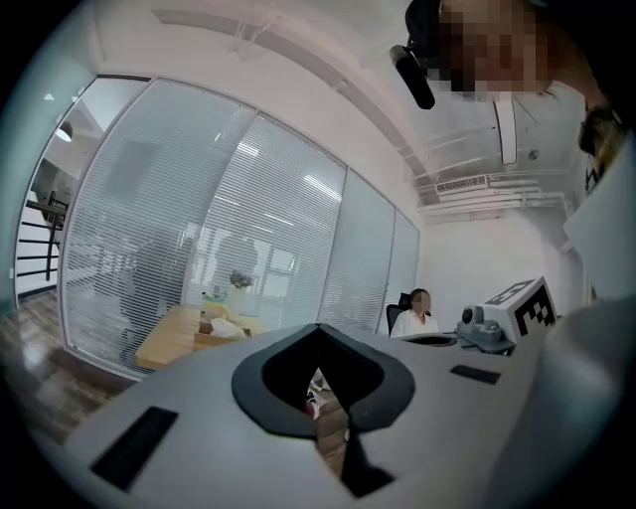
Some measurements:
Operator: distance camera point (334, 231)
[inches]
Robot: Looks like 54.5 in.
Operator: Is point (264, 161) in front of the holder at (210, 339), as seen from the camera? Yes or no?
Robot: no
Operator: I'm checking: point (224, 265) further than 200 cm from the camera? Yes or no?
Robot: no
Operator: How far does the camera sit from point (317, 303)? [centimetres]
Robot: I'd estimate 127.2 cm.
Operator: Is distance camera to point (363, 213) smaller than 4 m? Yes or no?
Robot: yes
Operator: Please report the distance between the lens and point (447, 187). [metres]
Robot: It's about 1.963 m away.
